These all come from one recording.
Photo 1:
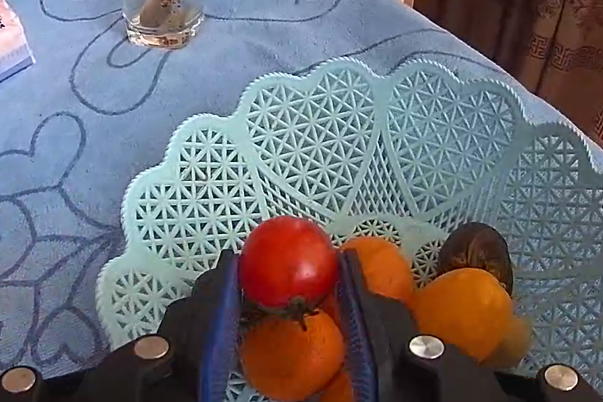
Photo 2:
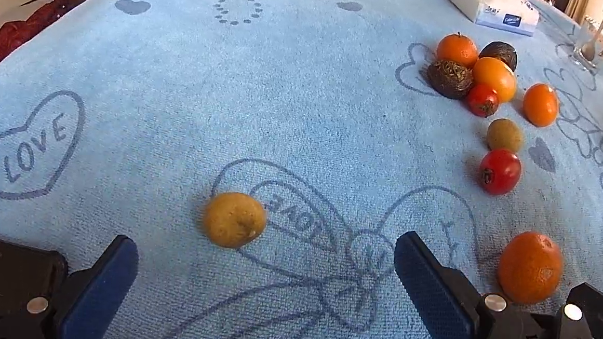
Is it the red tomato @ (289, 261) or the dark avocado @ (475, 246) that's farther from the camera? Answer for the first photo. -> dark avocado
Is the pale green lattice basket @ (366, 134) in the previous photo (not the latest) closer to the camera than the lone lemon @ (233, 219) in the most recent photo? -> No.
